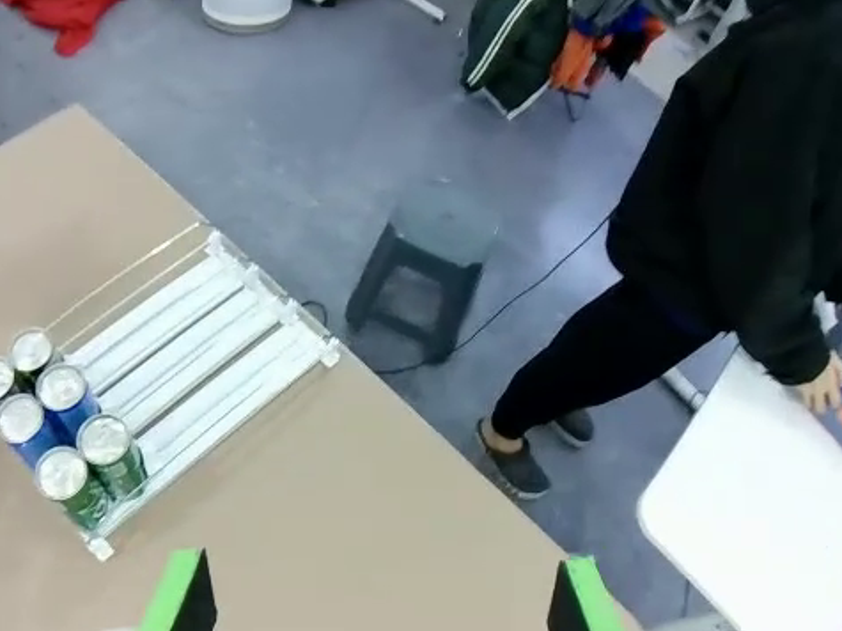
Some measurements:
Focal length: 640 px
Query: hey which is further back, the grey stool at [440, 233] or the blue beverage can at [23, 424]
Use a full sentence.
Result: When the grey stool at [440, 233] and the blue beverage can at [23, 424] are compared by camera distance, the farther is the grey stool.
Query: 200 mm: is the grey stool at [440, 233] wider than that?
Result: Yes.
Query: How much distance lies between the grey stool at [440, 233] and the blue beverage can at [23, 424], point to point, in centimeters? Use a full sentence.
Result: The 3D distance between the grey stool at [440, 233] and the blue beverage can at [23, 424] comes to 117.7 cm.
